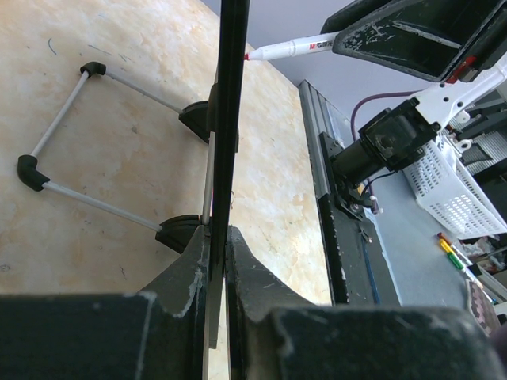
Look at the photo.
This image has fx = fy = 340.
[INFO] L/R offset to the white marker (mm; use signs: + is right): 60
